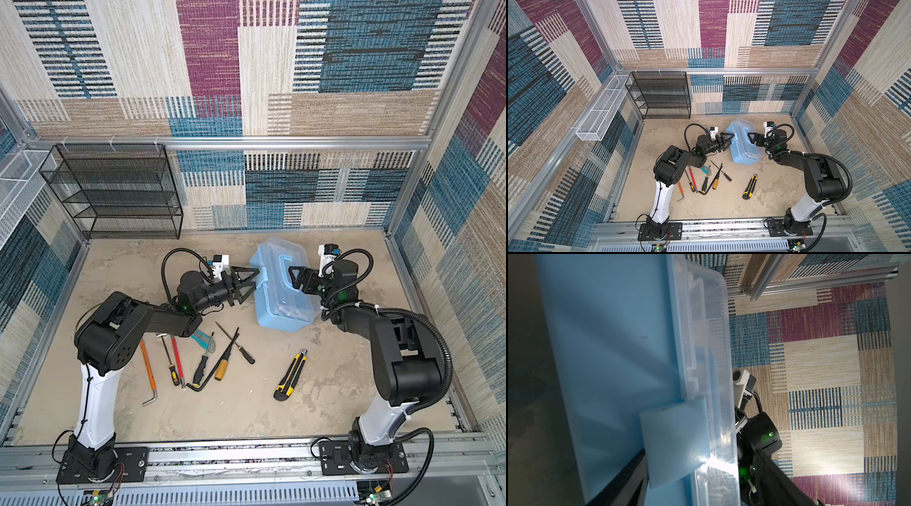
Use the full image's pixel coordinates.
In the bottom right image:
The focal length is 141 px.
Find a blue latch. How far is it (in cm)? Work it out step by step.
Position in the image: (673, 439)
Opposite edges: (672, 404), (682, 477)
Apparent size = sqrt((682 - 672)^2 + (477 - 404)^2) = 74 px
Physical size ≈ 4.6 cm
Depth = focal length * physical size / apparent size = 141 * 4.6 / 74 = 8.8 cm
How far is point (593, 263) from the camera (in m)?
0.083
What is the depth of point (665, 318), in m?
0.099
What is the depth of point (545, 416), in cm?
12.8
